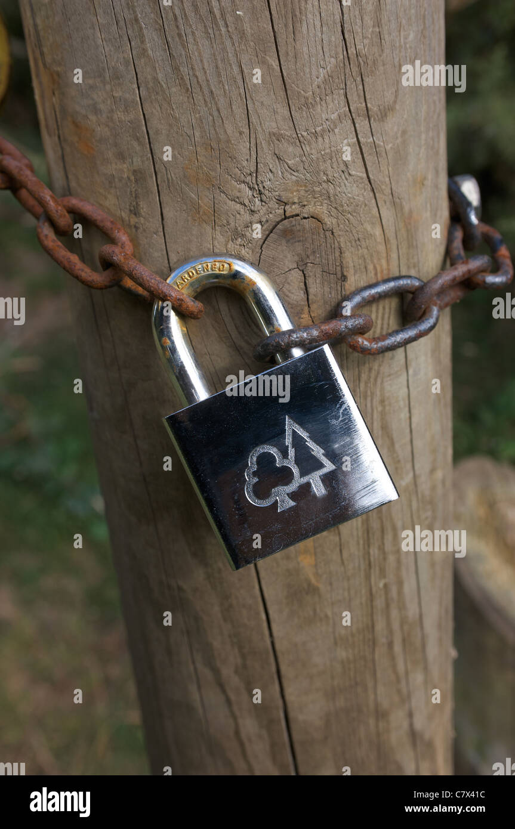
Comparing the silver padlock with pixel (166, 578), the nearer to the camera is the silver padlock.
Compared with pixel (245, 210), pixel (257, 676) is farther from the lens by 66 mm.
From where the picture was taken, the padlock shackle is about 282 mm away.
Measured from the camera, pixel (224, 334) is 293 mm away.
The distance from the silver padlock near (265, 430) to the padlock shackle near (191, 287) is 53 mm.
